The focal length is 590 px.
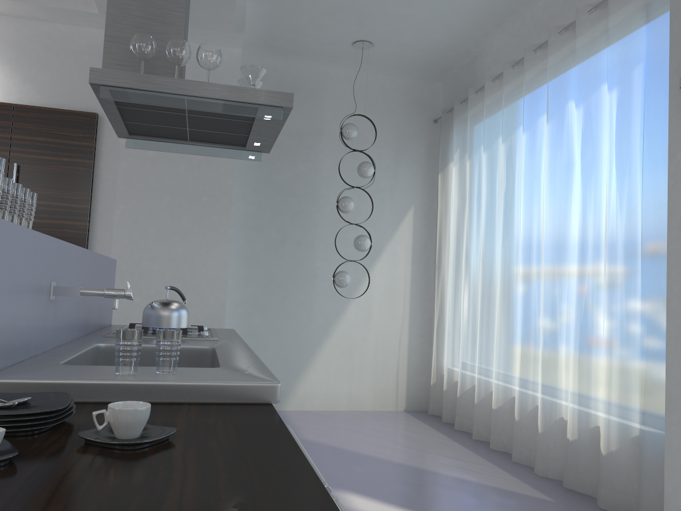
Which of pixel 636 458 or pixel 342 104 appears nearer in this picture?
pixel 636 458

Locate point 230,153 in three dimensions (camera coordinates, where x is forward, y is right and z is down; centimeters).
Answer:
(367, -69, -64)

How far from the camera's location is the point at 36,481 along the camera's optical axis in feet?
2.84

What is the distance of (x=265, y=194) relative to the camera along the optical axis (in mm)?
5879

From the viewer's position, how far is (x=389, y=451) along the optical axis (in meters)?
4.45

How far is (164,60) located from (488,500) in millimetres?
3019

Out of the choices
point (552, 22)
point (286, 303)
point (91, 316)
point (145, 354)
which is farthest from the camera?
point (286, 303)

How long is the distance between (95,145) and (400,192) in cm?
300

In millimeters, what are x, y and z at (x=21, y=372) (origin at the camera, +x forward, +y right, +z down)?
(1515, -819, 302)

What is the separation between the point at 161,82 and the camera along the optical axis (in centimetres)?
267

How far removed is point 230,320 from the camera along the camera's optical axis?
5.73 m

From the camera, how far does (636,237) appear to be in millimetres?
3342

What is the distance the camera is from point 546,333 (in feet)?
13.1

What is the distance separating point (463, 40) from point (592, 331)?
9.75 ft

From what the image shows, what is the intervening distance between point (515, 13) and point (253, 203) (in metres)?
2.91

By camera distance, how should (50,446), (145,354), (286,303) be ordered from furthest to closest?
(286,303)
(145,354)
(50,446)

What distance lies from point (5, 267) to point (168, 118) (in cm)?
176

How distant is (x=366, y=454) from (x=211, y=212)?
7.50 feet

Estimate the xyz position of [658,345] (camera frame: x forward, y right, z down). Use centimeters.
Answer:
(306, 165, 47)

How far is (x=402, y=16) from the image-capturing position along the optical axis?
194 inches

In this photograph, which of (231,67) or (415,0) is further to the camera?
(231,67)

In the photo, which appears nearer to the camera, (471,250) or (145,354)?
(145,354)

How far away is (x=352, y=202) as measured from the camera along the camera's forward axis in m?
5.33
